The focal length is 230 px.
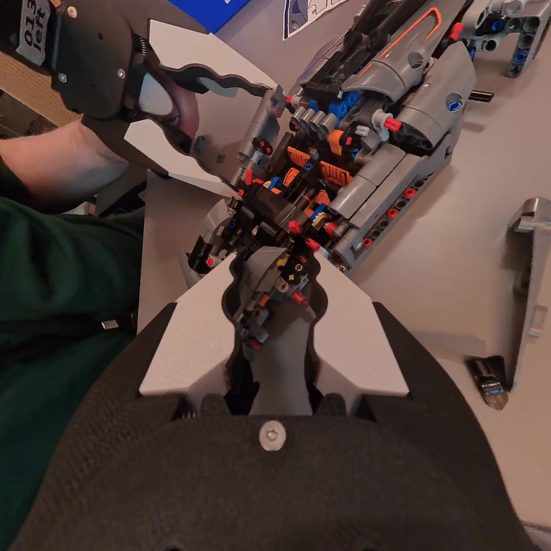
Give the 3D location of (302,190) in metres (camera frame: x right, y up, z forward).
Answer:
(0.018, 0.058, 0.156)

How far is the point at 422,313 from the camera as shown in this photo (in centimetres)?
13.3

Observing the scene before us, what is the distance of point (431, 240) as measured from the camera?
14.1cm

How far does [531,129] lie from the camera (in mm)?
132

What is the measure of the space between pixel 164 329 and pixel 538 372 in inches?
6.38

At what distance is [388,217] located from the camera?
5.43 inches

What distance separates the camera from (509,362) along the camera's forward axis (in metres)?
0.11

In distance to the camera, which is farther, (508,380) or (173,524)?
(508,380)

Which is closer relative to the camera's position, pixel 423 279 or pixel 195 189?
pixel 423 279

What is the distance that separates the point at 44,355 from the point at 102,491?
0.22 meters

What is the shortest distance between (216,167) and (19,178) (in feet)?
0.83

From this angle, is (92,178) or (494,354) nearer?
(494,354)

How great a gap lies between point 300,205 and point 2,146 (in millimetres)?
398

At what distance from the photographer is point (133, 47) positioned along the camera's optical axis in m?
0.16

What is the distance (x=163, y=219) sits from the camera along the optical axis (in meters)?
0.29

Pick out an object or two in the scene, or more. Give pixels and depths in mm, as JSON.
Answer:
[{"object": "grey wedge panel", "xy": [262, 268], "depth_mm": 132}]

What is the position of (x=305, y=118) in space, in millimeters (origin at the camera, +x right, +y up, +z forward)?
(18, 95, 140)

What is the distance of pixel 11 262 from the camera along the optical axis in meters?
0.19
